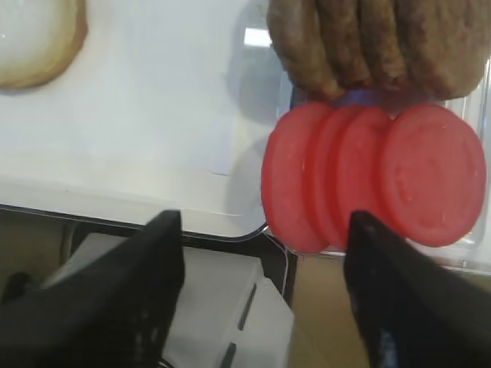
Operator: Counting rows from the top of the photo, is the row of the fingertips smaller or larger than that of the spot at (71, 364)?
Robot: Smaller
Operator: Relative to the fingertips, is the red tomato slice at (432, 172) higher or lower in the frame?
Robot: Higher
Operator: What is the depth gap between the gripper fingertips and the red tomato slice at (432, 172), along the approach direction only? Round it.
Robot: ~10cm
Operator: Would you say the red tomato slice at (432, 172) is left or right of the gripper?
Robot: Right
